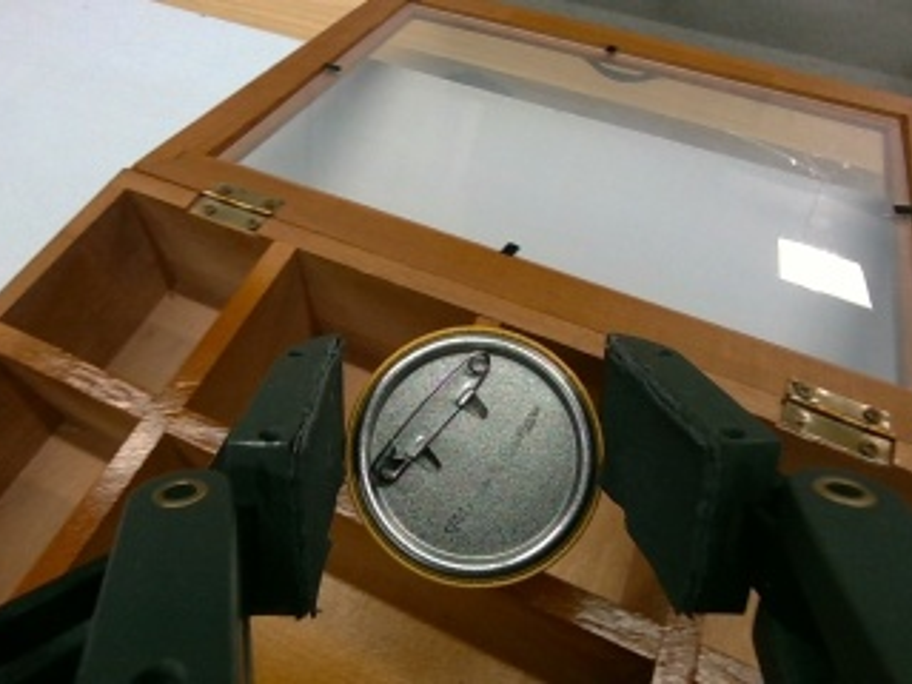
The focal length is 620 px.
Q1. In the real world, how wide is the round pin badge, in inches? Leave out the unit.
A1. 1.4

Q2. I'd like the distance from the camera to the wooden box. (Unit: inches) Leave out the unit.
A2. 6.2

